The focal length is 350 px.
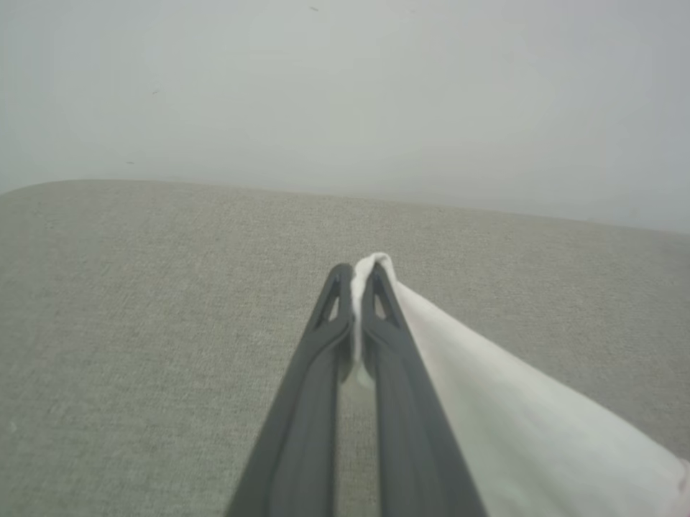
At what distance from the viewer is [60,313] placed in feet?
0.779

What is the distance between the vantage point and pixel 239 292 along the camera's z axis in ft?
0.854

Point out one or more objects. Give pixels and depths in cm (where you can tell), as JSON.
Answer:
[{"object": "white sleeve", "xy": [491, 416]}, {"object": "pale wall", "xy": [376, 94], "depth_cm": 47.3}]

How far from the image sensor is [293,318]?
0.244m

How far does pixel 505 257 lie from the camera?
12.44 inches

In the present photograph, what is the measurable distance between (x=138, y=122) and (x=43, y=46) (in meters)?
0.138

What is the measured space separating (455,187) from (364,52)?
0.802 feet

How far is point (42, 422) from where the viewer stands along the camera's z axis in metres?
0.184

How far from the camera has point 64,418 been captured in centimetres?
18.6

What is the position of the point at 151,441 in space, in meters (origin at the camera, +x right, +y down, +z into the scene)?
(-0.095, 0.089, 0.180)

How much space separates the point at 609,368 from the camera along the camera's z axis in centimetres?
22.6

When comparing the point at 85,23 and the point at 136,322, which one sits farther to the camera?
the point at 85,23

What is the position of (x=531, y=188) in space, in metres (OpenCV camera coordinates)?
(0.307, -0.116, 0.554)

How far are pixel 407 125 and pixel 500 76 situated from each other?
139 millimetres

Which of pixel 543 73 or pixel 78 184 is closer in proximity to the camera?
pixel 78 184

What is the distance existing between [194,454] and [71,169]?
589mm

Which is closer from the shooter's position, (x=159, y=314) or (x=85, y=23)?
(x=159, y=314)

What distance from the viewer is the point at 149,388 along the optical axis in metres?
0.201
